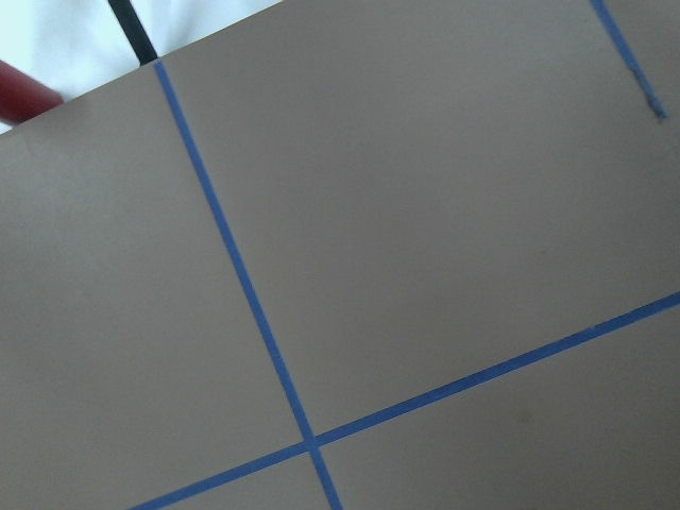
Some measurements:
Q1. Depth to point (266, 49), please.
A1. Somewhere near 48.1 centimeters.

Q2. For point (364, 353) and point (12, 124), which is farther from the camera?
A2. I think point (12, 124).

Q3. Estimate how far from the lens point (79, 390) is.
A3. Roughly 47.3 centimeters from the viewpoint.

Q4. Quick one: depth of point (14, 253)?
A4. 49.2 centimeters from the camera.

Q5. What is the depth value of point (251, 359)?
A5. 45.7 centimeters from the camera.

Q6. At what distance from the camera does point (209, 53) appear?
A6. The depth is 48.7 centimeters.

